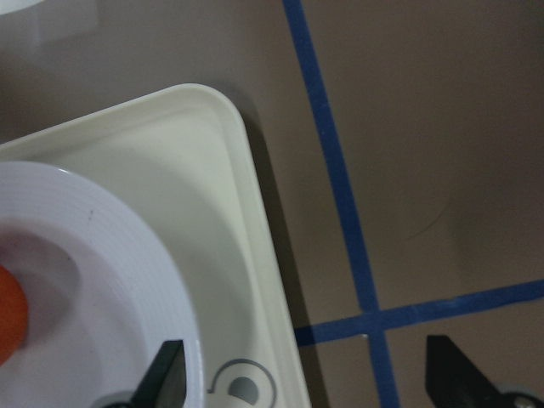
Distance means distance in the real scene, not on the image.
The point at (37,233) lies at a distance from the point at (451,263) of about 22 cm.
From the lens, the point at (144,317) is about 20 cm away.
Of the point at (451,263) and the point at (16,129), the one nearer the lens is the point at (451,263).
